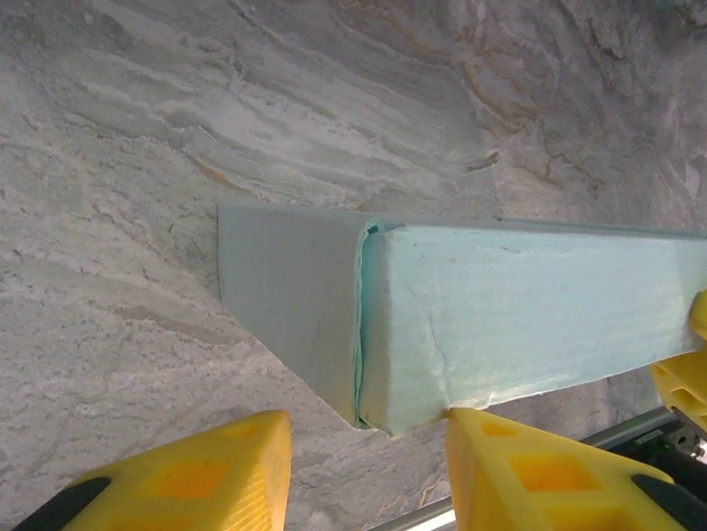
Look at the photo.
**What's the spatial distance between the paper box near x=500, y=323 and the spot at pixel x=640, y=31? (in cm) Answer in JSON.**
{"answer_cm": 28.6}

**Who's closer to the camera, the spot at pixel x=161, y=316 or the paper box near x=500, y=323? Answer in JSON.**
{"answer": "paper box near x=500, y=323"}

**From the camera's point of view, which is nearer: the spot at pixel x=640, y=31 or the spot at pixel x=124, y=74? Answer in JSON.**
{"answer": "spot at pixel x=124, y=74"}

